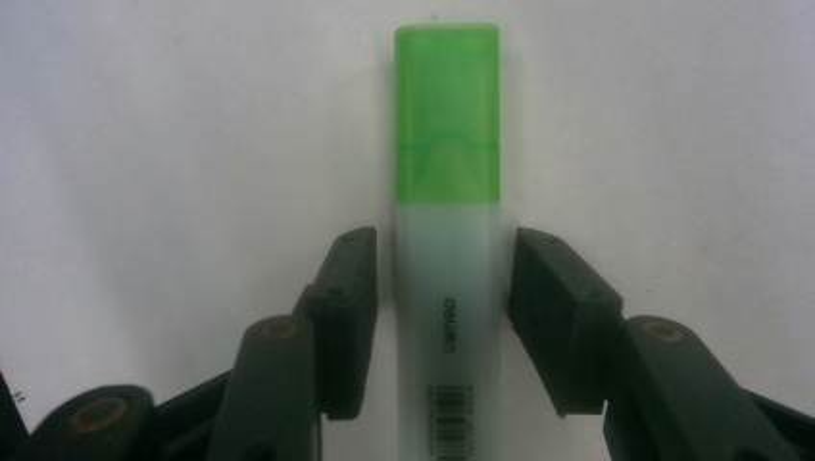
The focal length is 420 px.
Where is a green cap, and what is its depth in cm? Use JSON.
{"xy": [444, 52], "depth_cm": 9.4}
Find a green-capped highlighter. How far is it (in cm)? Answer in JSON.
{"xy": [448, 187], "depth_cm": 9.4}
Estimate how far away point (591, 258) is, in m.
0.109
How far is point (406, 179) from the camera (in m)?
0.095
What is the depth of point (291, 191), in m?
0.110
